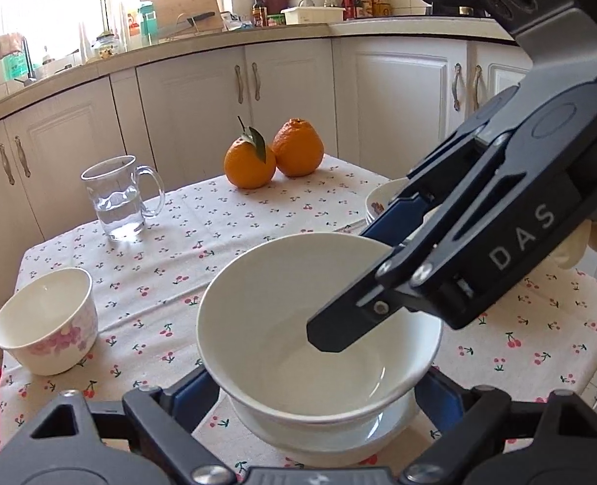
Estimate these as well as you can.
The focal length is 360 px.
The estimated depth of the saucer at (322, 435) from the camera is 12.0 cm.
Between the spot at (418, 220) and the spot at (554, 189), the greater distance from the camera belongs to the spot at (418, 220).
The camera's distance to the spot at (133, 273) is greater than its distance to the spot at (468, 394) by 28.2 cm.
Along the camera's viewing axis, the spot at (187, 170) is 123.4 cm out.
